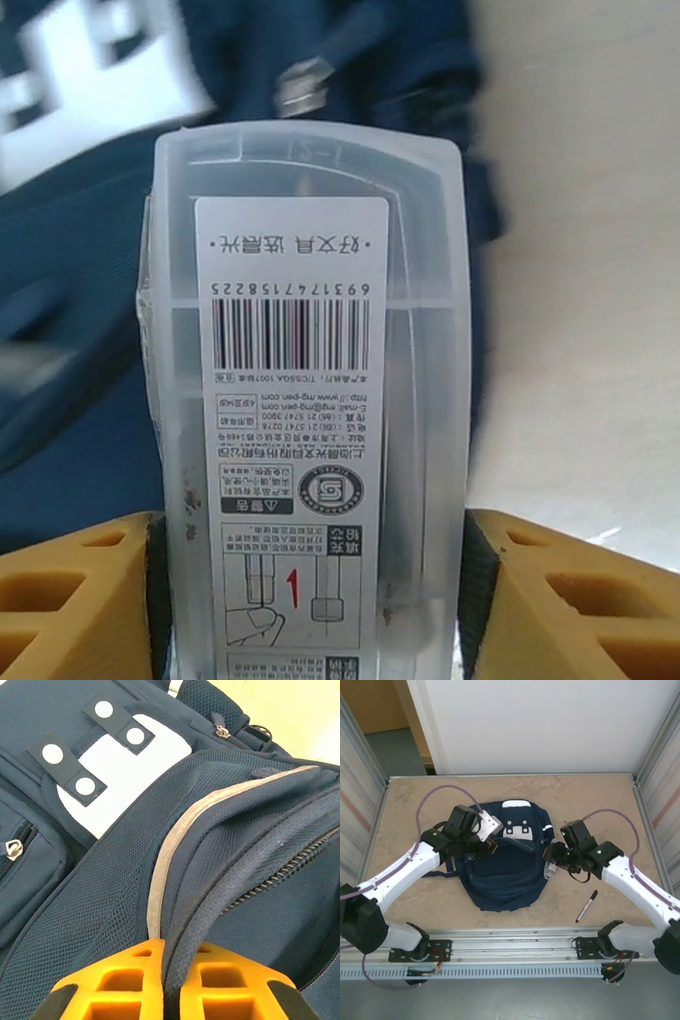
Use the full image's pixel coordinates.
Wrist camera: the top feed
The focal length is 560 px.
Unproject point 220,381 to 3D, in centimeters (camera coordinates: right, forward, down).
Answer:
(-1.8, 8.2, 0.6)

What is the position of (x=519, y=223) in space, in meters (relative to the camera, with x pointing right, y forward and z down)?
(0.068, 0.213, -0.045)

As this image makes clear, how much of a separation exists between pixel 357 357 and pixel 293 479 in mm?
21

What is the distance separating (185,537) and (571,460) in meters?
0.170

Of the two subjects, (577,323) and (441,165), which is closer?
(441,165)

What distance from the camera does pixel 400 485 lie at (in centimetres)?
8.5

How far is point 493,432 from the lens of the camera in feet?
0.736

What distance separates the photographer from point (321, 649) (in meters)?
0.087

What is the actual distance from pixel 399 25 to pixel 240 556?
153 millimetres

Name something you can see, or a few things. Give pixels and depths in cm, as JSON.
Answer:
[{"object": "silvery-white bar", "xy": [299, 382], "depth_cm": 8.2}]

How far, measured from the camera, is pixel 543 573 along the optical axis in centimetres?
7.1

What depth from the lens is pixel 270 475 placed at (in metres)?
0.083

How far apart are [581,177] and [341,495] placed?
169 mm

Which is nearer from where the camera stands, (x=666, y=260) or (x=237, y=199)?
(x=237, y=199)

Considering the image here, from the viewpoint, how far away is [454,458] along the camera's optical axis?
0.087 meters

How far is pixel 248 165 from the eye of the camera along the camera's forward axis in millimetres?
81

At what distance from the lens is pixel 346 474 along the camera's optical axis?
84 mm
